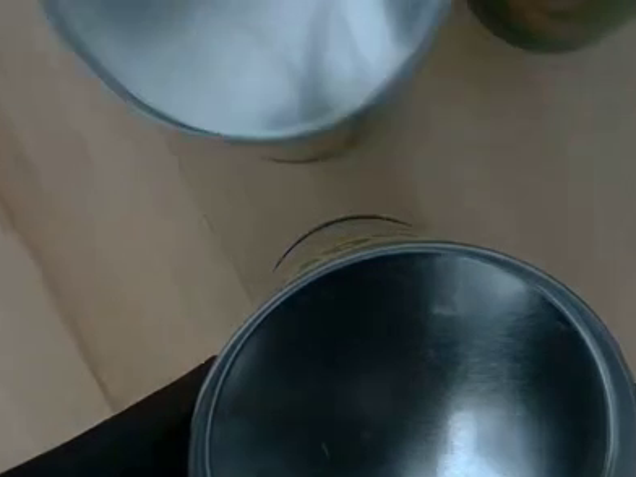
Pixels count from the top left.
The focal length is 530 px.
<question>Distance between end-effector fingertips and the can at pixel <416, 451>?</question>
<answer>about 2.8cm</answer>
